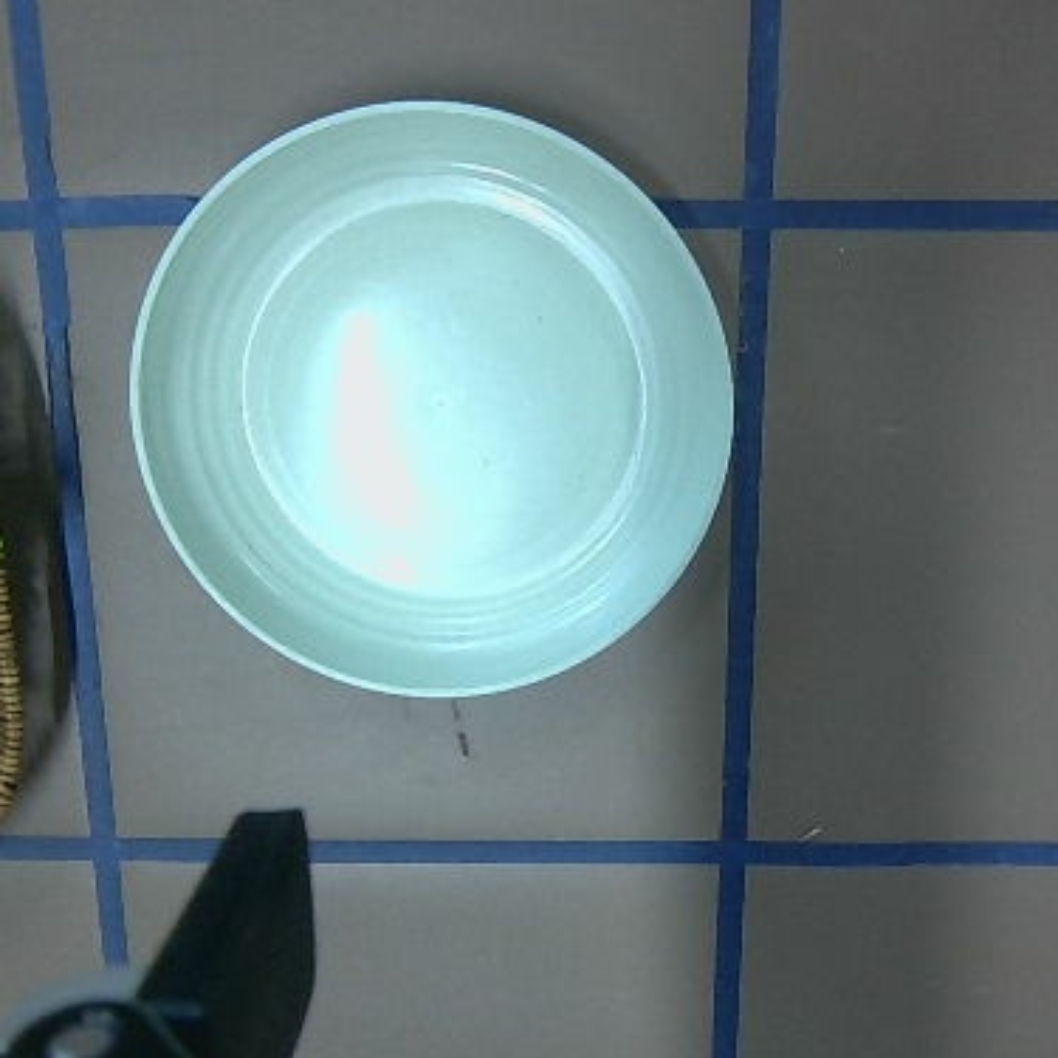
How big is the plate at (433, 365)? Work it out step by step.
True span ≈ 19.8 cm
Edge pixels: (131, 399), (732, 399)
Apparent span = 732 - 131 = 601 px
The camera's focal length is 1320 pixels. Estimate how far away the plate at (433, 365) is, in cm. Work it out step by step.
Distance = focal length · true span / apparent span = 1320 · 19.8 / 601 = 43.5 cm
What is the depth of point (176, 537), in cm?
44.1
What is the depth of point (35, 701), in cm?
48.9
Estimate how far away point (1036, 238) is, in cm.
44.4
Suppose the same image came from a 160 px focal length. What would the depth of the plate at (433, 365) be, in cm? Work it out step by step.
Distance = focal length · true span / apparent span = 160 · 19.8 / 601 = 5.3 cm
